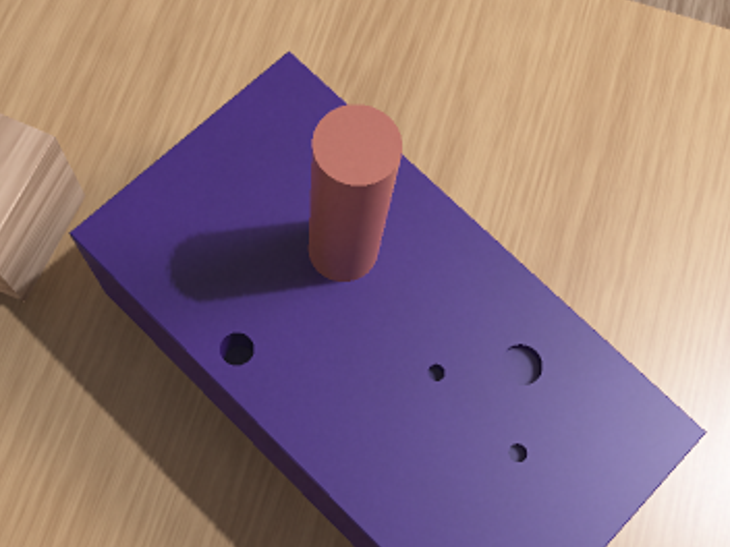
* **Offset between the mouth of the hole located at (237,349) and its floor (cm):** 1.5
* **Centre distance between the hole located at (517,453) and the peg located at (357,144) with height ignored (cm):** 7.9
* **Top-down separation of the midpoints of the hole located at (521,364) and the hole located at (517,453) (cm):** 2.6
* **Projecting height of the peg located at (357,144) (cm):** 6.5
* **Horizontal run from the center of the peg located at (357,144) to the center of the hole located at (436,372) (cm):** 4.6
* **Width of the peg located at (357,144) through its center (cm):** 2.1
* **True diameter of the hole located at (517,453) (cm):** 0.5
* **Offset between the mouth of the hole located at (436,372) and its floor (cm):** 0.5
